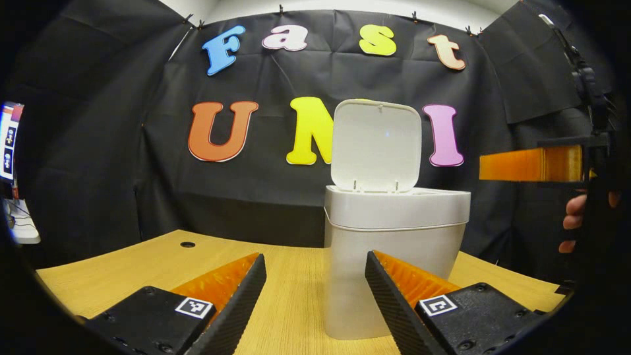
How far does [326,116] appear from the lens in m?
0.723

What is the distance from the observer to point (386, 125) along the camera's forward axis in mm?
376

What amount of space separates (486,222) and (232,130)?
1092mm

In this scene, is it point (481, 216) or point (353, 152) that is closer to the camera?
point (353, 152)

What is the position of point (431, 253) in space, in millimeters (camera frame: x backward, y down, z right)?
(-200, 101, 132)

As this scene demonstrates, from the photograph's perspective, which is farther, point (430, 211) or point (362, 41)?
point (362, 41)

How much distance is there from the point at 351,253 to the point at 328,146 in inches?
21.77

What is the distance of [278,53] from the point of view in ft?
2.463

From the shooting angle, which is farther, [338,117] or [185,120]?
[185,120]

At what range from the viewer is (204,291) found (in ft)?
0.277

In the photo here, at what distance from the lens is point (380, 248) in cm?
19.9

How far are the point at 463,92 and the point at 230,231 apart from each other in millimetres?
1130

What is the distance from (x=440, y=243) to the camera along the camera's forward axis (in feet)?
0.653

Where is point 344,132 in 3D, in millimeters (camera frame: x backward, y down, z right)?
(-377, -93, 54)

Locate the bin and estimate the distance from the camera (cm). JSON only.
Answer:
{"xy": [399, 235], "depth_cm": 19.7}

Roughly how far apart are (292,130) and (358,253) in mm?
607

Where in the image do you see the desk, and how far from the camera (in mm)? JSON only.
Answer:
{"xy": [163, 262], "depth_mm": 400}

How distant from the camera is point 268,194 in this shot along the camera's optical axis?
690 mm

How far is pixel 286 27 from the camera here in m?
0.755
